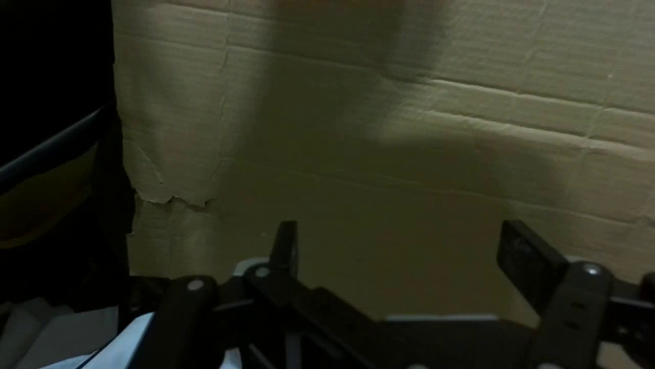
Where along the depth axis is pixel (594, 298), counting from the camera? Tell me briefly.
=> Maybe 94 millimetres.
Where along the depth axis is pixel (275, 270), counting from the camera? Tell me briefly.
=> Maybe 118 millimetres.
Where along the depth axis is pixel (150, 170), counting from the camera? Tell me briefly.
=> Maybe 388 millimetres.
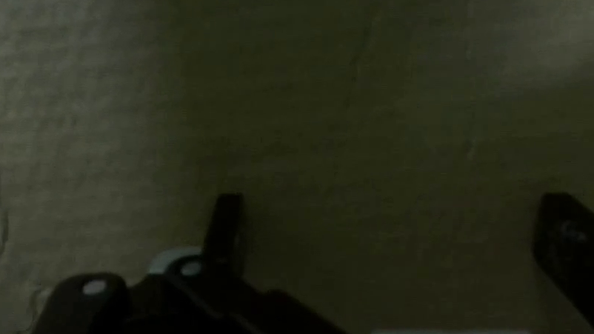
Where along the depth axis is pixel (209, 112), counting from the camera? Tell me briefly.
=> Maybe 152 millimetres.
Where along the depth axis is pixel (524, 203), counting from the camera? Tell me briefly.
=> Maybe 161 millimetres.
Where along the depth axis is pixel (90, 10), counting from the camera? Tell me briefly.
=> Maybe 144 millimetres.
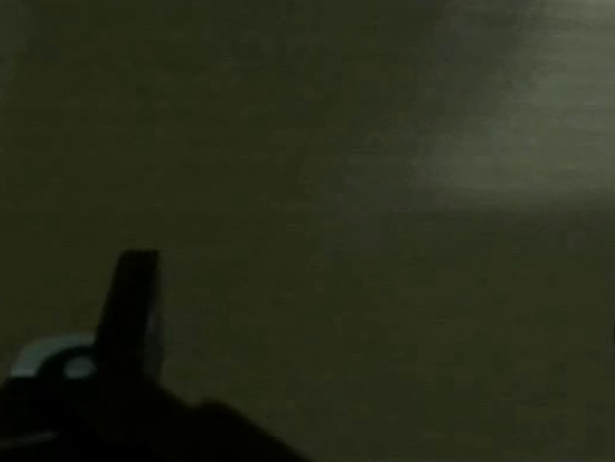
Where along the depth axis is pixel (528, 97), counting from the camera? Tell me briefly.
=> Maybe 260 millimetres.
Where along the depth axis is pixel (369, 367), counting from the camera? Tell me briefly.
=> Maybe 266 millimetres.
Where along the depth axis is pixel (503, 230), counting from the camera? Tell me briefly.
=> Maybe 268 millimetres.
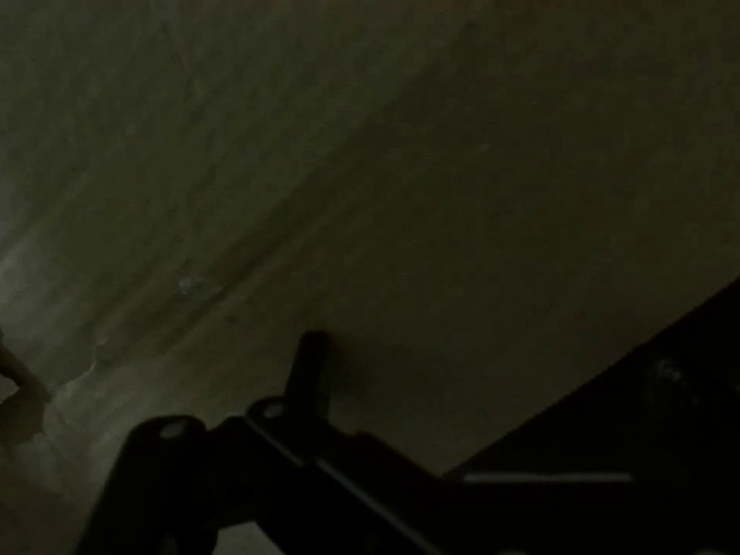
Where along the depth axis is pixel (371, 124), counting from the camera? Tell me briefly.
=> Maybe 150 millimetres.
Where along the depth axis is pixel (419, 128), counting from the camera? Tell me briefly.
=> Maybe 149 millimetres.
Where along the depth axis is pixel (485, 236), counting from the camera? Tell me briefly.
=> Maybe 156 millimetres.
